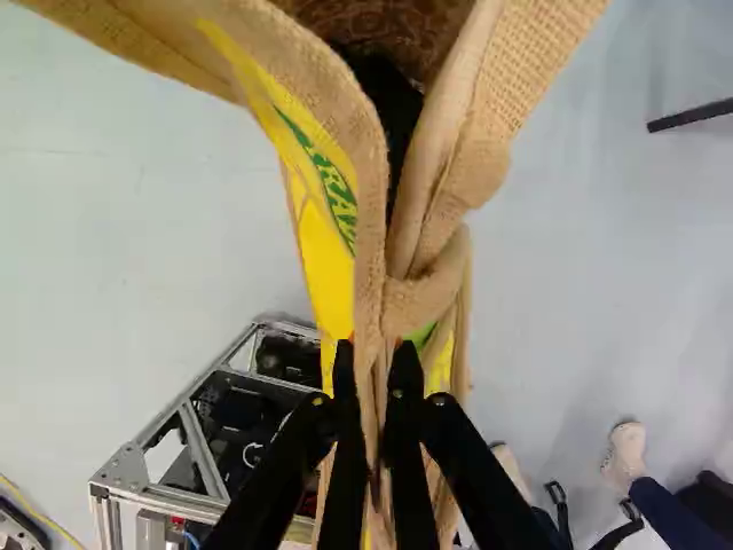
**Estimate depth: the spot at x=609, y=386.**
940mm.

**From where the camera sits, does the spot at x=639, y=127 lie nearer than the spot at x=680, y=306? (Y/N)**
Y.

**How much distance separates the camera from the spot at x=195, y=374?**
903mm.

**Tell me the distance between the camera and the spot at x=624, y=233.**
788mm.

**Depth estimate for the spot at x=511, y=284, please.**
829mm.

**What distance separates the spot at x=97, y=91 from the camera?**
670mm.

